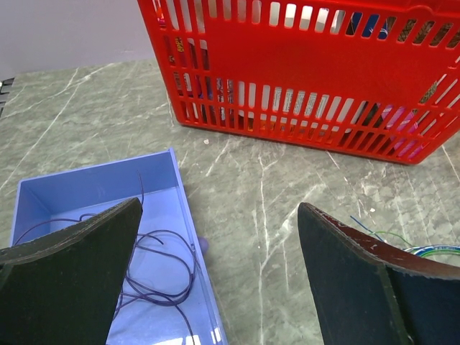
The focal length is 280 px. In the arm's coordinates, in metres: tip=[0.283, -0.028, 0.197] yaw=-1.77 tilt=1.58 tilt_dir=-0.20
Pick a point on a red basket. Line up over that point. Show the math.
Red basket: at (305, 73)
Going straight down, the gripper lands at: (220, 307)
Offset right in the image: about 0.094 m
Offset up in the image: about 0.220 m
Image right, in the arm's axes = (cos(yaw), sin(yaw)) = (cos(-1.77), sin(-1.77)) = (-0.198, -0.980)
Image up, in the arm's axes = (-sin(yaw), cos(yaw)) = (0.980, -0.198)
Move = offset right * image right + offset up * image up = 0.094 * (-0.198, -0.980) + 0.220 * (0.980, -0.198) = (0.197, -0.136) m
Target = tip + move = (0.283, -0.028) + (0.197, -0.136) = (0.480, -0.164) m
Length of the move = sqrt(0.197^2 + (-0.136)^2) = 0.239 m
Lined up before the move (within 0.02 m)? 0.239 >= 0.02, so no
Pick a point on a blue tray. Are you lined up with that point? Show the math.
Blue tray: at (67, 194)
Going straight down, the gripper lands at: (220, 307)
Offset right in the image: about -0.185 m
Offset up in the image: about 0.113 m
Image right, in the arm's axes = (cos(yaw), sin(yaw)) = (cos(-1.77), sin(-1.77)) = (-0.198, -0.980)
Image up, in the arm's axes = (-sin(yaw), cos(yaw)) = (0.980, -0.198)
Move = offset right * image right + offset up * image up = -0.185 * (-0.198, -0.980) + 0.113 * (0.980, -0.198) = (0.147, 0.159) m
Target = tip + move = (0.283, -0.028) + (0.147, 0.159) = (0.430, 0.131) m
Length of the move = sqrt(0.147^2 + 0.159^2) = 0.217 m
Lined up (within 0.02 m)? 0.217 >= 0.02, so no
